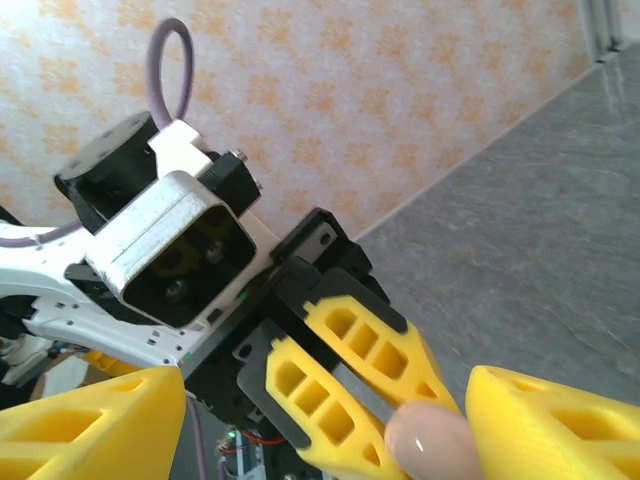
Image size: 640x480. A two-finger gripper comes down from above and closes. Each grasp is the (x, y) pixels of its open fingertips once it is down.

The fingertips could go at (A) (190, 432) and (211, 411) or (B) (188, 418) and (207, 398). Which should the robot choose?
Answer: A

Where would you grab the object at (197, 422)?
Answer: [[192, 436], [213, 421]]

